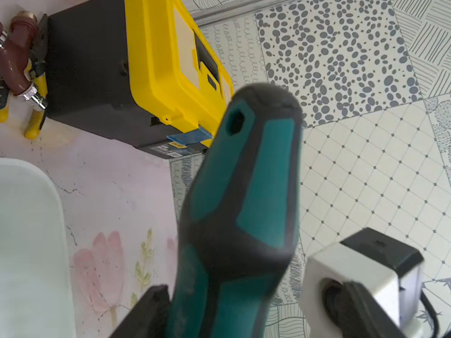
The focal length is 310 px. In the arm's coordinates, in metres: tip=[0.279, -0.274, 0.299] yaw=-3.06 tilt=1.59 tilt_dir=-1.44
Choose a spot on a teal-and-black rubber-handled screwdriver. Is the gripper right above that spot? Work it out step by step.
Teal-and-black rubber-handled screwdriver: at (238, 218)
Where the gripper would land: left of the picture
Gap right in the picture ≈ -0.037 m, ignoring height (the point only appears right of the landing spot because of the viewpoint)
Gap up in the picture ≈ -0.009 m
Picture right, in the arm's axes = (cos(yaw), sin(yaw)) = (cos(-3.06), sin(-3.06)) = (-0.997, -0.082)
Picture up, in the arm's axes = (-sin(yaw), cos(yaw)) = (0.082, -0.997)
Move = gap right · picture right + gap up · picture up = -0.037 · (-0.997, -0.082) + (-0.009) · (0.082, -0.997) = (0.036, 0.012) m
Goal = tip + move = (0.279, -0.274) + (0.036, 0.012) = (0.315, -0.262) m
Distance to move = √(0.036² + 0.012²) = 0.038 m
Lined up (within 0.02 m)? 0.038 ≥ 0.02, so no
